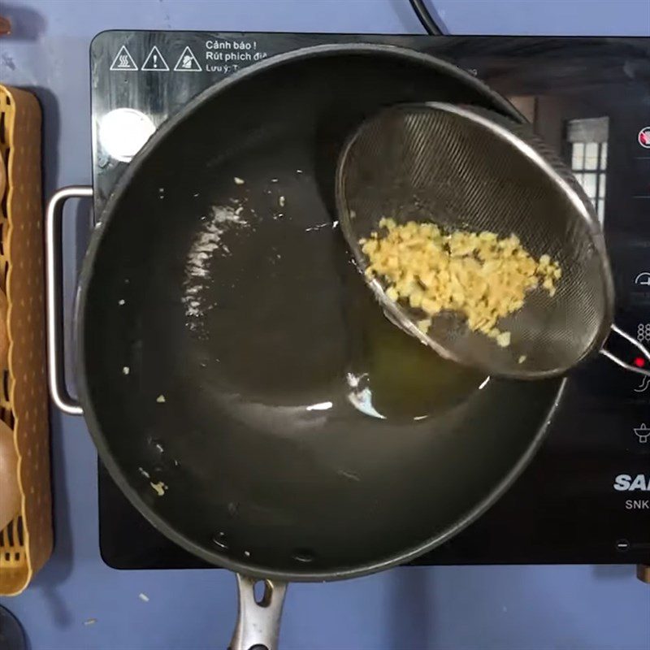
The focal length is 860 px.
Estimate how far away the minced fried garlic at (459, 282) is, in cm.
56.2
